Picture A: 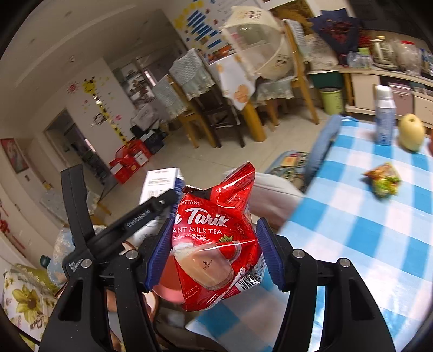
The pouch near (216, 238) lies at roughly 0.10 m from the camera.
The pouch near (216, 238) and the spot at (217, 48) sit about 2.46 m from each other.
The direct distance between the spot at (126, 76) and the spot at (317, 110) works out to 4.07 m.
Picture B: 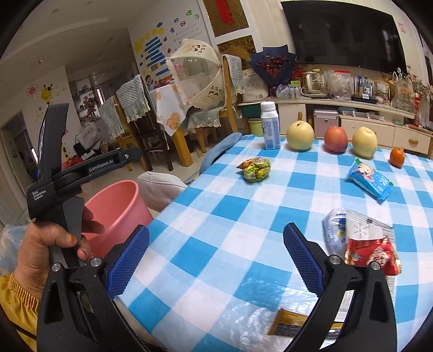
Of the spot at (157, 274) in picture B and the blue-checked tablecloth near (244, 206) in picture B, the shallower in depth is the spot at (157, 274) in picture B.
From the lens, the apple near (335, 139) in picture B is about 0.34 m away.
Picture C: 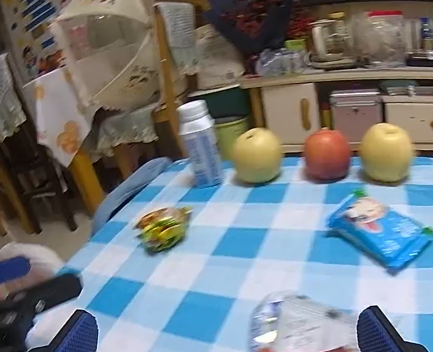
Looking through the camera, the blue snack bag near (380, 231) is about 0.29 m away.
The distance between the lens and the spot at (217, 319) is 0.27 m.
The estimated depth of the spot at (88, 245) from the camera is 0.45 m.
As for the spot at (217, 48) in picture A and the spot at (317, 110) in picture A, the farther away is the spot at (217, 48) in picture A.
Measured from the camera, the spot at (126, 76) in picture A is 3.05 m away.
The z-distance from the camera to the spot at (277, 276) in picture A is 0.07 m.
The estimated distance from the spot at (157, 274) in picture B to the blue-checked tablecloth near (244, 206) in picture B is 0.19 m.
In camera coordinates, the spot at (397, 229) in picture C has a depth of 0.29 m.
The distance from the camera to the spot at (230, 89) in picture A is 1.09 m.
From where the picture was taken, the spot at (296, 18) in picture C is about 1.43 m away.
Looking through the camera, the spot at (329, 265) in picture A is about 0.06 m away.
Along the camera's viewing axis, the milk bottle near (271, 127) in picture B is 0.42 m out.
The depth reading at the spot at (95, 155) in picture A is 2.70 m.
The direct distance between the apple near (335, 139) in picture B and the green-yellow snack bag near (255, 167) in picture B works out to 0.24 m.
